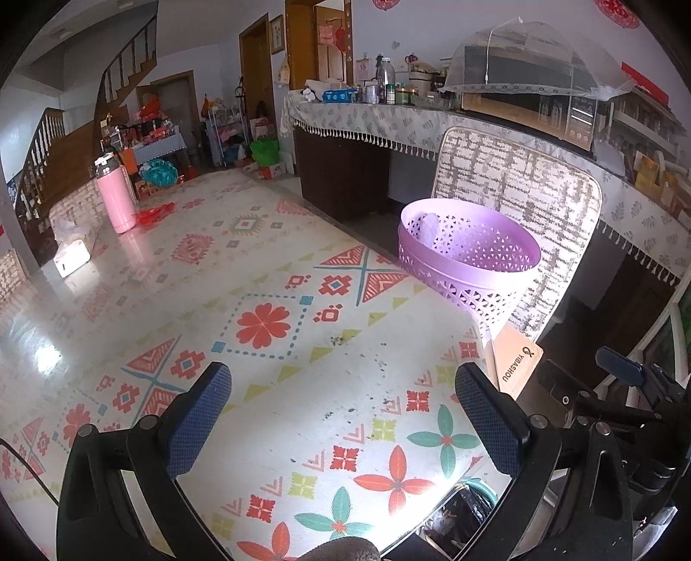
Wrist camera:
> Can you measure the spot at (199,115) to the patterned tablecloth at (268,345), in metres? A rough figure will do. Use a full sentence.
The segment joining the spot at (199,115) and the patterned tablecloth at (268,345) has a length of 5.2 metres.
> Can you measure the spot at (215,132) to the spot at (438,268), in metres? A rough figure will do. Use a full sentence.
The estimated distance from the spot at (438,268) to the spot at (215,132) is 4.1 metres.
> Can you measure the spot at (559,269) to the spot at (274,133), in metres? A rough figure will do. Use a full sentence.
In the real scene, the spot at (559,269) and the spot at (274,133) are separated by 3.5 metres, point to point.
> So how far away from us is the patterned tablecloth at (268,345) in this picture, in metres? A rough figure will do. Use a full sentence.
The patterned tablecloth at (268,345) appears at a camera distance of 0.2 metres.
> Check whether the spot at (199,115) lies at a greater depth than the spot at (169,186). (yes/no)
Yes.
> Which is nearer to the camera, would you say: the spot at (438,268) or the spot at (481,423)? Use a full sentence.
From the camera's viewpoint, the closer of the spot at (438,268) and the spot at (481,423) is the spot at (481,423).
